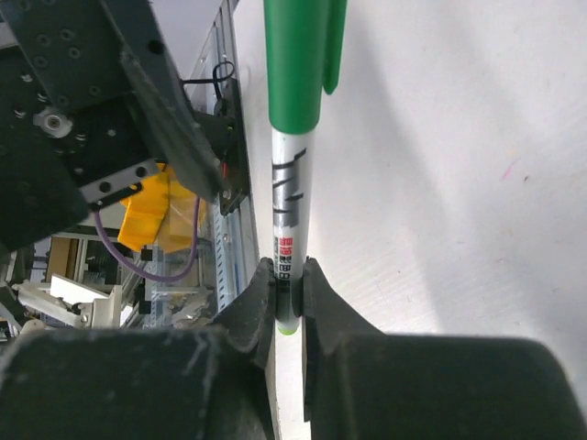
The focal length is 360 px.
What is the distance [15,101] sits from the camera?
16.6 cm

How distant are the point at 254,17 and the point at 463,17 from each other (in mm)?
353

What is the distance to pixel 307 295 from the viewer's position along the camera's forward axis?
3.94 inches

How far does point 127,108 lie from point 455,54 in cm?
18.6

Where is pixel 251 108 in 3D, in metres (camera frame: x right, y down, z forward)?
(-0.054, -0.142, 0.444)

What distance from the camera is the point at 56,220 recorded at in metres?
0.176

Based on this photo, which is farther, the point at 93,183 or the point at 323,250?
the point at 323,250

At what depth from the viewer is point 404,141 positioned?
229mm

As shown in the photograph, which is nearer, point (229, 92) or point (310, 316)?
point (310, 316)

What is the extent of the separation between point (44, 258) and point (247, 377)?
2.954m

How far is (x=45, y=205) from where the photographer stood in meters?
0.172

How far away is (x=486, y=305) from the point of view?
171 millimetres

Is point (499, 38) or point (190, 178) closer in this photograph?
point (190, 178)

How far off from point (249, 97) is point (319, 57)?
1.361ft

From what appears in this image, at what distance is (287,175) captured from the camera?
0.288 feet

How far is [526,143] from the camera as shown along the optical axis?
0.541 ft

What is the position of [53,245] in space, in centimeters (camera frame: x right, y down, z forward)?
(-163.6, 15.4, 239.6)

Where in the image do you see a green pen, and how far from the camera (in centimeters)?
(286,211), 9.6 centimeters
